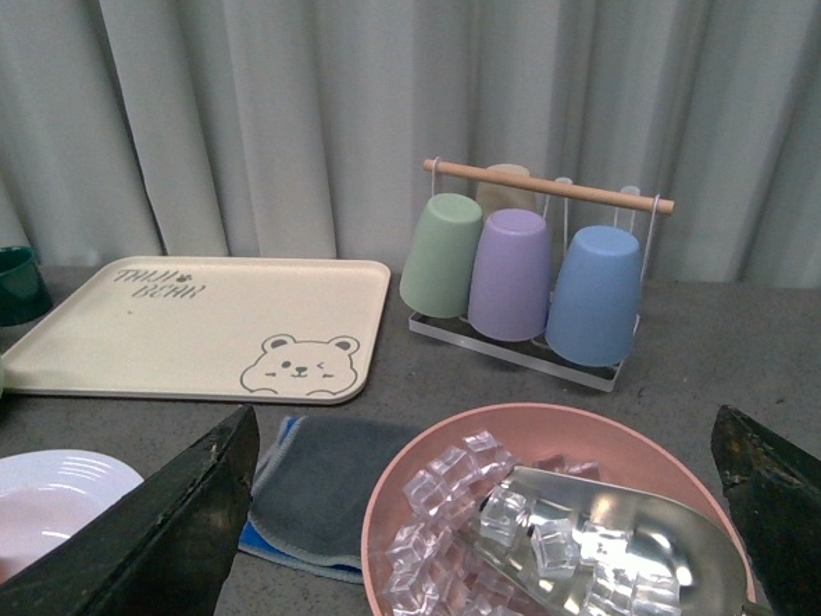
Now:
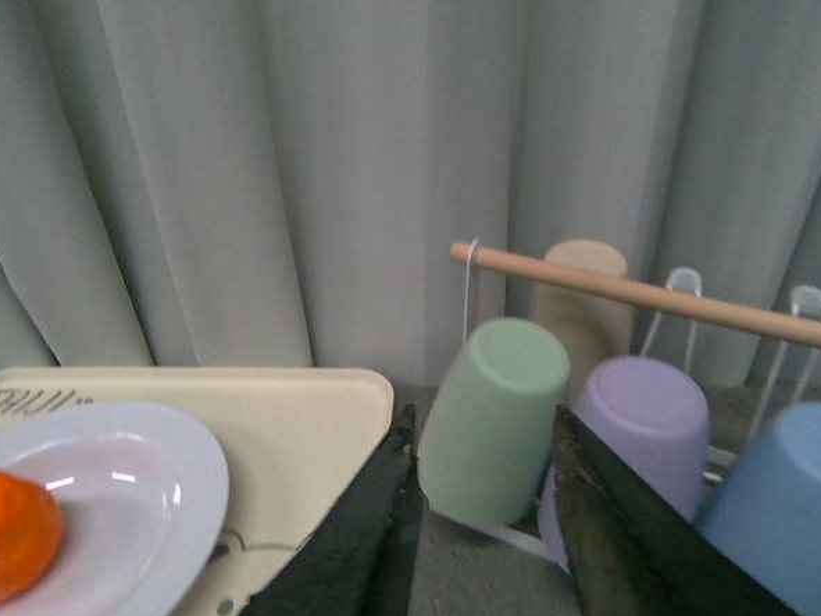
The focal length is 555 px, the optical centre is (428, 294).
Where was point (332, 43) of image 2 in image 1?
[358, 39]
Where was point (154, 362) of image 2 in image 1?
[229, 252]
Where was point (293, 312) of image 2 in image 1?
[326, 215]
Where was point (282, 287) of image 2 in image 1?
[320, 197]
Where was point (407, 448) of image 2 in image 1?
on the gripper
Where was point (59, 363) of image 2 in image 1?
[166, 252]
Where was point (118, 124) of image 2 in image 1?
[223, 86]
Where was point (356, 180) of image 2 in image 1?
[370, 125]
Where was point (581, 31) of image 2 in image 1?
[508, 35]
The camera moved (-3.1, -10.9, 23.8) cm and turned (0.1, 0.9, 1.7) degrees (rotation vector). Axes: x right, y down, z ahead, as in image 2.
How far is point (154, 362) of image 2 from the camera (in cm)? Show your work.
In image 1: (229, 252)
Lens distortion: small
Corrected for the turn = (229, 252) rotated by (-0.1, -0.9, -1.7) degrees = (218, 259)
Parallax in y = 259 - 362 = -103 px
Pixels from centre = 259 - 294 = -35 px
Depth = (focal length · move down - pixels from centre · move ahead) / parallax = (555 · (-10.9) - (-35) · 23.8) / (-103) = (-6049.5 - (-833)) / (-103) = -5216.5 / (-103) = 50.6 cm
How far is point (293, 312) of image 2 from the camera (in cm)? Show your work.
In image 1: (326, 215)
Lens distortion: small
Corrected for the turn = (326, 215) rotated by (-0.1, -0.9, -1.7) degrees = (315, 219)
Parallax in y = 219 - 312 = -93 px
Pixels from centre = 219 - 294 = -75 px
Depth = (focal length · move down - pixels from centre · move ahead) / parallax = (555 · (-10.9) - (-75) · 23.8) / (-93) = (-6049.5 - (-1785)) / (-93) = -4264.5 / (-93) = 45.9 cm
